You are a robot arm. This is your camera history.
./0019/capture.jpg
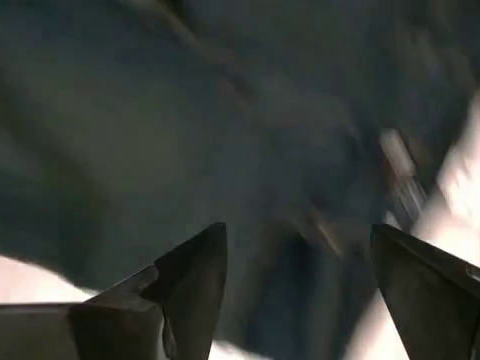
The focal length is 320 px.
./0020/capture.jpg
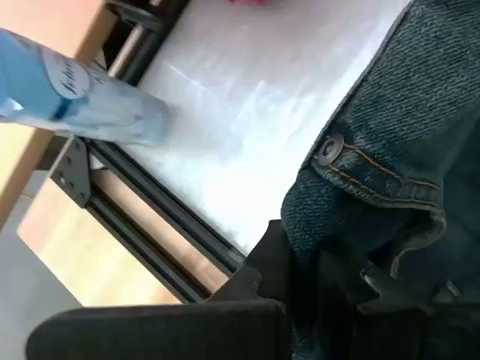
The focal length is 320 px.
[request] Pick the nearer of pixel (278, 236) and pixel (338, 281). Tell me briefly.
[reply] It looks like pixel (338, 281) is nearer.
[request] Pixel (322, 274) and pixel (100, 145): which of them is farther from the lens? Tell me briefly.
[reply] Pixel (100, 145) is the farther one.
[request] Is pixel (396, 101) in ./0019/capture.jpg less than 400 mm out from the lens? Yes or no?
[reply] Yes.
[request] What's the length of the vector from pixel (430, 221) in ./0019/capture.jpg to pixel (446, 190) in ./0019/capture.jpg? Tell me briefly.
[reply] Best guess: 31 mm.
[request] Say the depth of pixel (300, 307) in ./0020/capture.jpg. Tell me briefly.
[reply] 90 mm from the camera.
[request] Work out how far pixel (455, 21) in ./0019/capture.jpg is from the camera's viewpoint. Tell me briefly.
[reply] I'd say 280 mm.
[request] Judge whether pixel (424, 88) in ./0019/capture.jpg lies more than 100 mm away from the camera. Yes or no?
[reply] Yes.
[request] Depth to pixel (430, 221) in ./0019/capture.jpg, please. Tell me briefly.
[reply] Maybe 268 mm.
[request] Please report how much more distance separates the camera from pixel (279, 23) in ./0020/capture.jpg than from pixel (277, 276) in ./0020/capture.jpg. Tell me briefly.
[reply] Pixel (279, 23) in ./0020/capture.jpg is 251 mm farther back.
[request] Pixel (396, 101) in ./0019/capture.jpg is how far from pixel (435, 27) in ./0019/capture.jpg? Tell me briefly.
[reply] It's about 82 mm.
